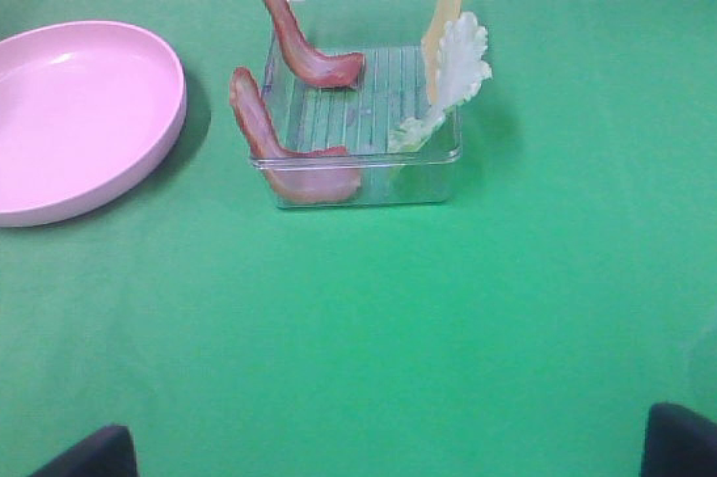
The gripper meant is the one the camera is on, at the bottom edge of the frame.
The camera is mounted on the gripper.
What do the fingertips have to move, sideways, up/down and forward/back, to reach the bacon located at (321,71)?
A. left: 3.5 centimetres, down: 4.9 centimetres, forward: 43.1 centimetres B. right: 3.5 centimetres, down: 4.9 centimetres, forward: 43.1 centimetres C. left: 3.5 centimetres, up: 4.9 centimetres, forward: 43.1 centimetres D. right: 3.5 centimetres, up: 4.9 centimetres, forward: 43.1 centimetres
C
